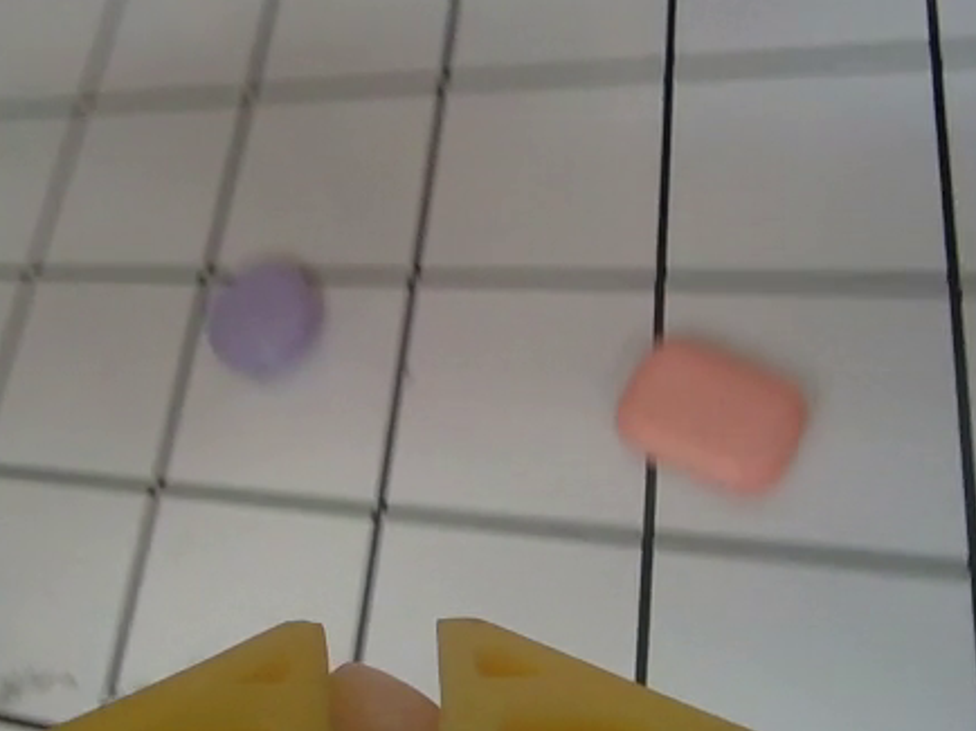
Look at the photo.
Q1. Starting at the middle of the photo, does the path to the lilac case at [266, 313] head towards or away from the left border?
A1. towards

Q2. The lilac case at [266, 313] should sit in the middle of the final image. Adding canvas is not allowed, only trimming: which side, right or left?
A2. right

